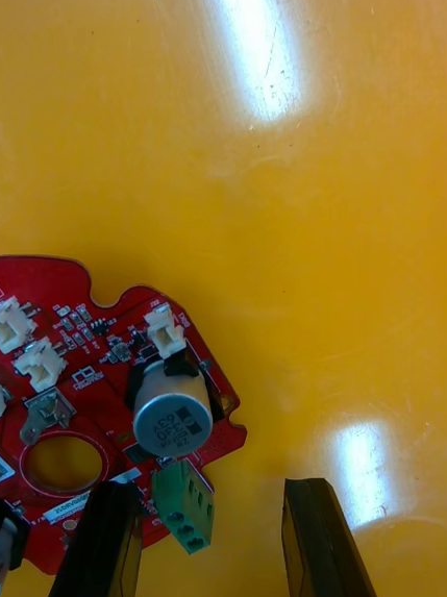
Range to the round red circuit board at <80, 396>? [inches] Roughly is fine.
4 inches
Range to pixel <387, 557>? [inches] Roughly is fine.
5 inches
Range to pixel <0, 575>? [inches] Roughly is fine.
4 inches
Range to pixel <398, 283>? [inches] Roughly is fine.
4 inches
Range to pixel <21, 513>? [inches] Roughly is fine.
4 inches
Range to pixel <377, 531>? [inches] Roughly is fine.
5 inches
